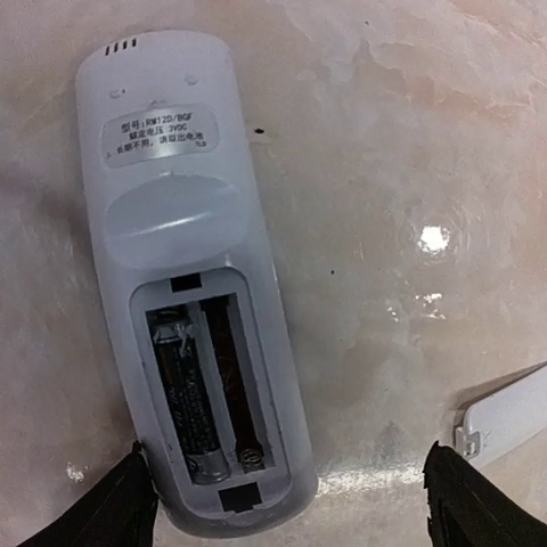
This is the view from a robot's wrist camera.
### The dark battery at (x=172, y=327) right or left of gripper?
left

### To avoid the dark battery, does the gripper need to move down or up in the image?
down

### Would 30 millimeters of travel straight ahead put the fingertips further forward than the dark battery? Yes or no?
yes

